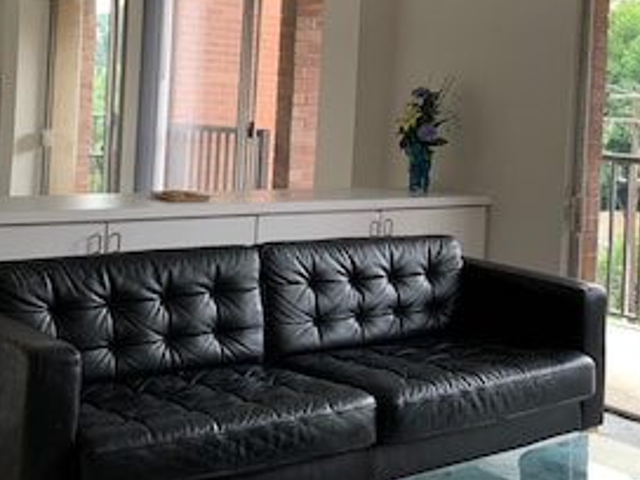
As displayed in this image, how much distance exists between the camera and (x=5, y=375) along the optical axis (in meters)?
2.92

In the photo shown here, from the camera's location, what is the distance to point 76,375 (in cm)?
286

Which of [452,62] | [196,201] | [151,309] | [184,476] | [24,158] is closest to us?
[184,476]

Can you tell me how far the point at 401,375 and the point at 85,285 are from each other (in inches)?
39.1

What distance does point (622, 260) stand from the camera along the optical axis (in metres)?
6.36

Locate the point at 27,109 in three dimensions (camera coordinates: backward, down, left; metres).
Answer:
(-7.65, -0.89, 1.95)

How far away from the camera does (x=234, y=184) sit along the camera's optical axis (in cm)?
722

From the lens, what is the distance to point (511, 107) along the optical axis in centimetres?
509

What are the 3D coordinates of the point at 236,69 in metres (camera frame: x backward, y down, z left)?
(-7.16, -1.11, 0.54)

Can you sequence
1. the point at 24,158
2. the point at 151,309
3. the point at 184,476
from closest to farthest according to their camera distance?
the point at 184,476 < the point at 151,309 < the point at 24,158

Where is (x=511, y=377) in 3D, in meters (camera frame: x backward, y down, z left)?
(-3.55, 0.44, -0.62)

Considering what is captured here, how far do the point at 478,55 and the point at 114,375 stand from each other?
262cm

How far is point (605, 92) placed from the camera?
484 cm

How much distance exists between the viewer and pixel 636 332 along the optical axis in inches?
247

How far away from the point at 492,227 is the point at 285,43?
2243 mm

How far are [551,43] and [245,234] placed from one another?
5.38 feet

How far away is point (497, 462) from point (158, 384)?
103cm

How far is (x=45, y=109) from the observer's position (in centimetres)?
780

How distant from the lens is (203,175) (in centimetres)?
749

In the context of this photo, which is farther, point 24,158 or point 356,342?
point 24,158

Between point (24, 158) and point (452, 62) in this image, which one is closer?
point (452, 62)

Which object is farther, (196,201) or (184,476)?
(196,201)

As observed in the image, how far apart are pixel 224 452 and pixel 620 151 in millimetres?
4121
